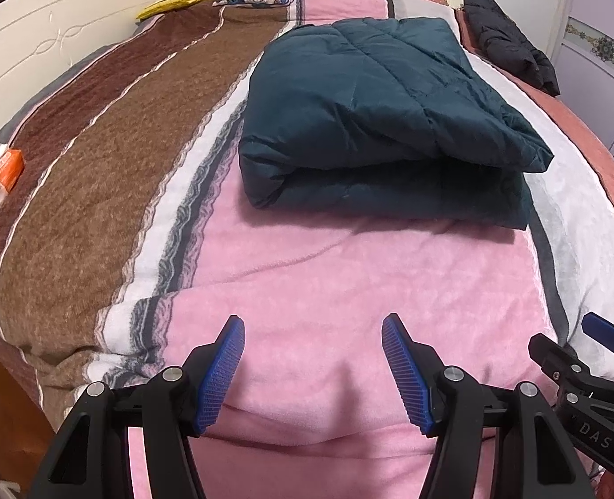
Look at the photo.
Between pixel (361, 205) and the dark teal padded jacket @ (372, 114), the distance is seven centimetres.
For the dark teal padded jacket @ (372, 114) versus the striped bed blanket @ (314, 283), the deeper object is the striped bed blanket.
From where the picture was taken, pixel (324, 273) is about twenty-one centimetres away.
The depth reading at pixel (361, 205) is twenty-one centimetres.
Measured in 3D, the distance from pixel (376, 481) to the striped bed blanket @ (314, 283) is sixteen centimetres.
